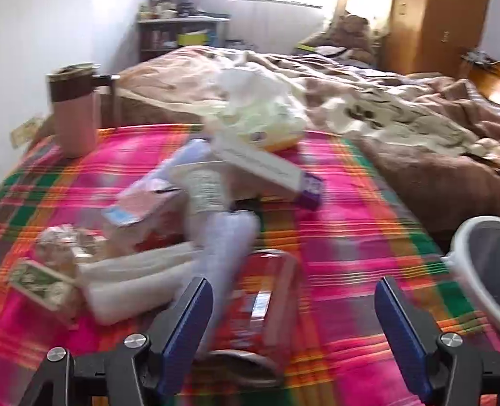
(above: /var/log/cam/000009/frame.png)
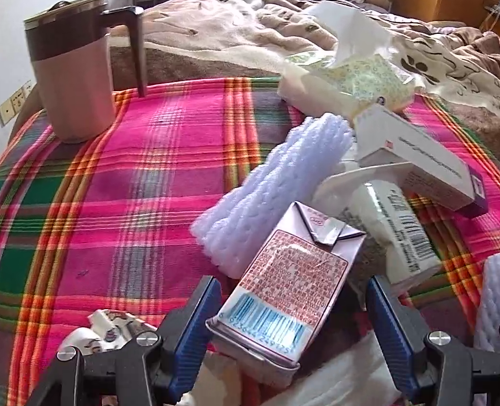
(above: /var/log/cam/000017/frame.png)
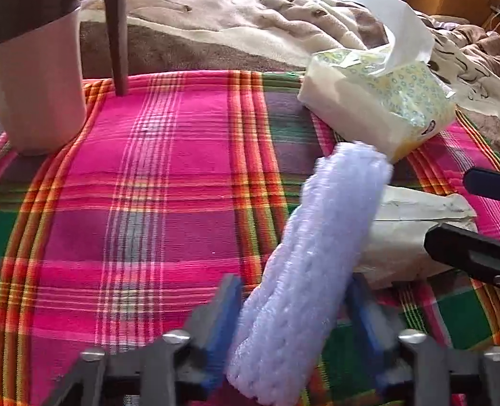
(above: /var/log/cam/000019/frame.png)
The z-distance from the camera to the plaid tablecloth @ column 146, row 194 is 161 mm.
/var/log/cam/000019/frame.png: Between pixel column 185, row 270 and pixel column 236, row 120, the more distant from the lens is pixel column 236, row 120.
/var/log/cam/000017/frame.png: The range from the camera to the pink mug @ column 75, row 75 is 206 mm.
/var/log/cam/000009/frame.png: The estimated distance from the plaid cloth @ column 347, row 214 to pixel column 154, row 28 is 2453 mm.
